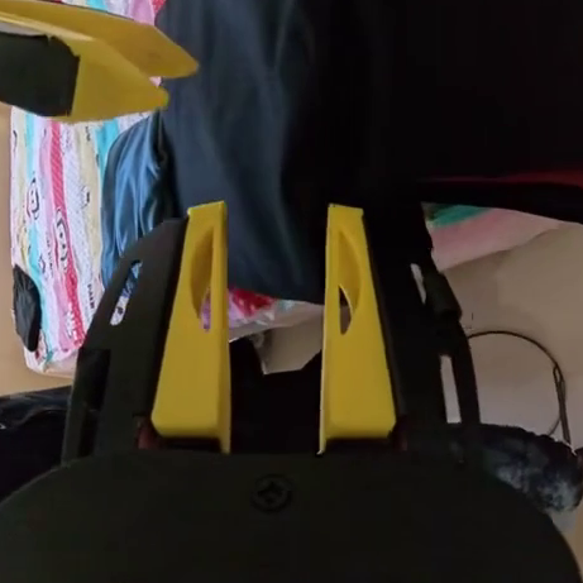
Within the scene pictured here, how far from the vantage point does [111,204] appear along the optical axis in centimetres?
55.5

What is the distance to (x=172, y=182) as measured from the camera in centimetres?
40.7

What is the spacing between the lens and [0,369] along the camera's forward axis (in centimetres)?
159.1

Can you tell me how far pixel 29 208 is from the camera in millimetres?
1323

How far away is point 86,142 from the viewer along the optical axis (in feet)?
2.978
